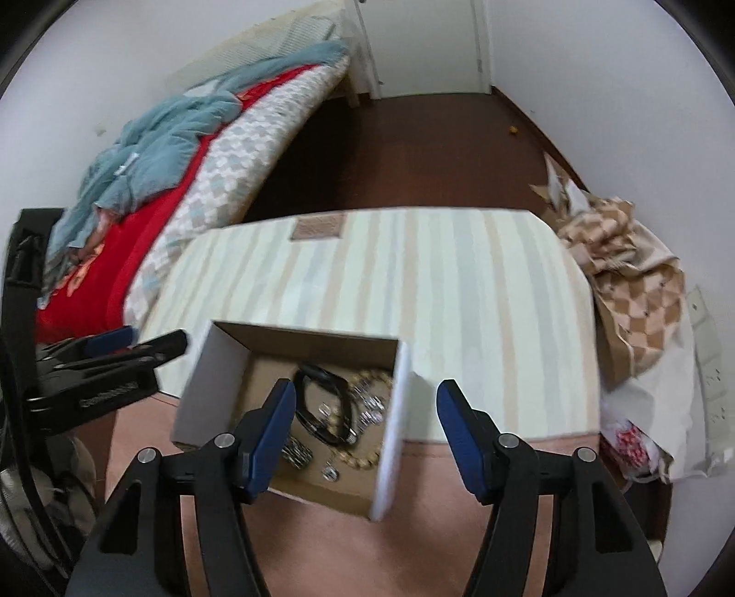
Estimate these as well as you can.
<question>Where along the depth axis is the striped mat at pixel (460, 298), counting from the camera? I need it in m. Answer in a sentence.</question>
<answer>The image puts the striped mat at pixel (460, 298) at a depth of 0.27 meters.</answer>
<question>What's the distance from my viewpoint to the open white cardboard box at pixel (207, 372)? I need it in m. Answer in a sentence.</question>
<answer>The open white cardboard box at pixel (207, 372) sits 0.23 meters from the camera.</answer>
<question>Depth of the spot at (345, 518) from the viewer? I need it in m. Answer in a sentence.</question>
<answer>The spot at (345, 518) lies at roughly 0.19 meters from the camera.</answer>
